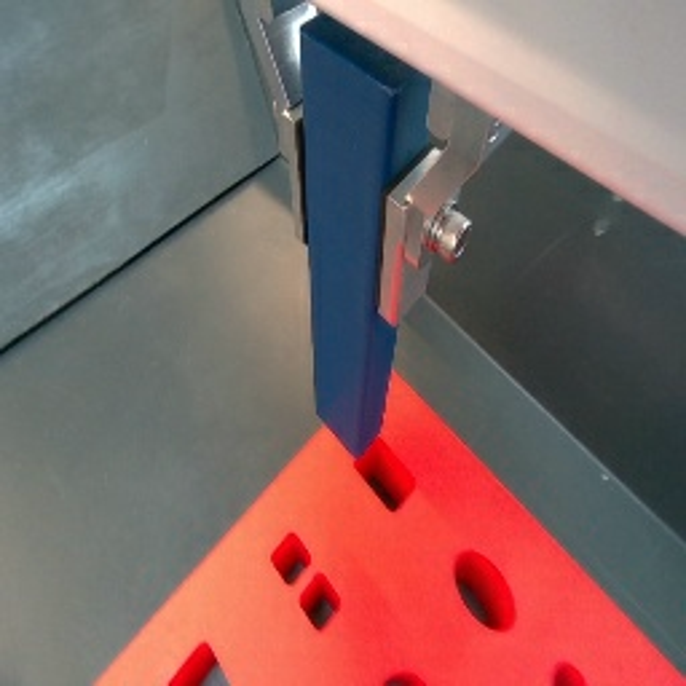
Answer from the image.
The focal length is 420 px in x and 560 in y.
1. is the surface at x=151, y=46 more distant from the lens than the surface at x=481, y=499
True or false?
true
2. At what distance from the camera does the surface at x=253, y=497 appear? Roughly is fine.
Depth: 0.31m.
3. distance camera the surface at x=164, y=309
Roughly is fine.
That's 0.39m.
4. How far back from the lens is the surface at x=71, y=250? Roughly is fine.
0.39m from the camera.
